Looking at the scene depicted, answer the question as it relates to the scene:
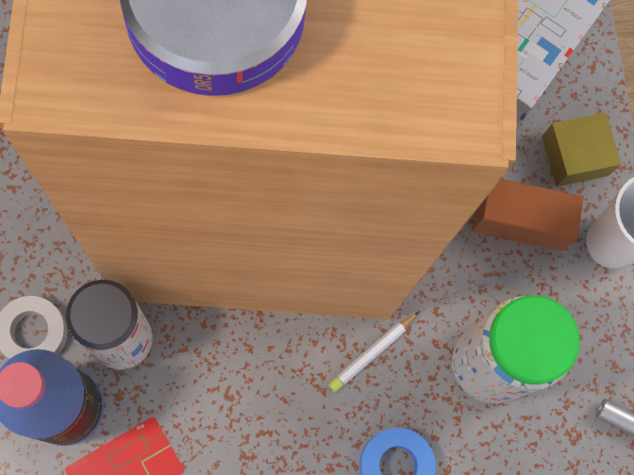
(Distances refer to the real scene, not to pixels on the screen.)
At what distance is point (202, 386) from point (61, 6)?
47.2cm

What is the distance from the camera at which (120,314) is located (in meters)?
0.794

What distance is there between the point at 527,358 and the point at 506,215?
0.172 m

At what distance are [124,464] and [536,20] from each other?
0.532 meters

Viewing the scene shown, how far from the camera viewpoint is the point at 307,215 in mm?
613

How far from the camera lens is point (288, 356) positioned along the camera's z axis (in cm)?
92.9

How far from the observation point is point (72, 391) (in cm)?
76.9

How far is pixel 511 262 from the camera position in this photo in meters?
0.961

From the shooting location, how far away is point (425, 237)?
25.52 inches

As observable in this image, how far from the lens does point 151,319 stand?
929 mm

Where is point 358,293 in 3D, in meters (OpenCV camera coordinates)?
(0.032, 0.043, 0.833)

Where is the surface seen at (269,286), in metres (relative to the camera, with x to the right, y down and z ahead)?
(-0.037, 0.038, 0.829)

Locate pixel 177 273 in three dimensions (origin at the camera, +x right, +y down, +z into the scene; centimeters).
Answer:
(-10.3, 2.7, 80.0)

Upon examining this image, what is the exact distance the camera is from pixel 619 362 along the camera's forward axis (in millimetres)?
946

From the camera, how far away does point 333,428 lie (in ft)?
3.009

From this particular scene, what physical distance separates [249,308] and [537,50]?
1.130 ft

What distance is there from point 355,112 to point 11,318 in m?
0.498

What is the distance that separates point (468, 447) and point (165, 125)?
51.9 cm
